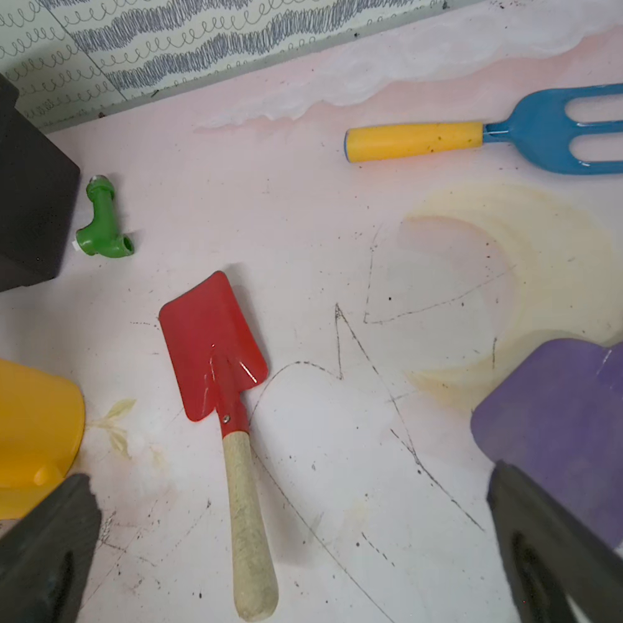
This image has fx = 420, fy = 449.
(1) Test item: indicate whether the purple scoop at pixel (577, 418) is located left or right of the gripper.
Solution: right
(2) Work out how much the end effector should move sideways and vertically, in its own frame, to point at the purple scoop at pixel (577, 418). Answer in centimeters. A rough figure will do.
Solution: right by 15 cm and down by 8 cm
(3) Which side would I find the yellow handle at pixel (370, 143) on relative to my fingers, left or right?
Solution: right
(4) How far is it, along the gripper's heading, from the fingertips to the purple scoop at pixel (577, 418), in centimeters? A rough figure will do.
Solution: roughly 10 cm
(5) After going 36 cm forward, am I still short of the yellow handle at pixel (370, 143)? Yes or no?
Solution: no
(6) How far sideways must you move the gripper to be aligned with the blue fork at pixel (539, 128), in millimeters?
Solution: right by 175 mm
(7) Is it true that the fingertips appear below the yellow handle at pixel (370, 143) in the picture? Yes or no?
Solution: yes
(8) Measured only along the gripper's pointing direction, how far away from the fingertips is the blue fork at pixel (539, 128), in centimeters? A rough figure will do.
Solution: roughly 24 cm
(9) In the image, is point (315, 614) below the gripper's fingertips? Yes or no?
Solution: yes
